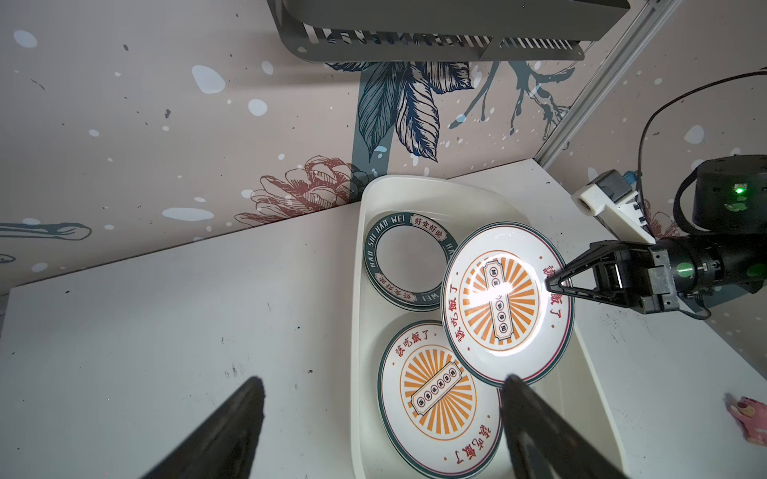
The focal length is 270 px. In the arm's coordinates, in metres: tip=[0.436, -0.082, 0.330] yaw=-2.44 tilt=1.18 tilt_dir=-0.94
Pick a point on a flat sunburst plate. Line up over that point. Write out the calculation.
Flat sunburst plate: at (440, 398)
Where the gripper would land: (333, 453)
Gap right in the image ≈ 0.142 m
Gap up in the image ≈ 0.058 m
Image right, in the arm's axes = (cos(yaw), sin(yaw)) = (cos(-2.44), sin(-2.44)) = (-0.764, -0.645)
Image up, in the arm's axes = (-sin(yaw), cos(yaw)) = (0.645, -0.764)
Move = gap right × image right + gap up × image up = 0.142 × (-0.764, -0.645) + 0.058 × (0.645, -0.764) = (-0.071, -0.136) m
Target = tip + move = (0.436, -0.082) + (-0.071, -0.136) = (0.365, -0.218) m
Length of the move = √((-0.071)² + (-0.136)²) = 0.153 m
Already lined up (within 0.02 m)? 0.153 ≥ 0.02, so no
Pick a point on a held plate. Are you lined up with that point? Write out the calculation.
Held plate: at (508, 302)
Where the gripper would land: (333, 453)
Gap right in the image ≈ 0.193 m
Gap up in the image ≈ 0.132 m
Image right, in the arm's axes = (cos(yaw), sin(yaw)) = (cos(-2.44), sin(-2.44)) = (-0.764, -0.645)
Image up, in the arm's axes = (-sin(yaw), cos(yaw)) = (0.645, -0.764)
Move = gap right × image right + gap up × image up = 0.193 × (-0.764, -0.645) + 0.132 × (0.645, -0.764) = (-0.062, -0.225) m
Target = tip + move = (0.436, -0.082) + (-0.062, -0.225) = (0.374, -0.307) m
Length of the move = √((-0.062)² + (-0.225)²) = 0.233 m
Lined up (within 0.02 m)? 0.233 ≥ 0.02, so no
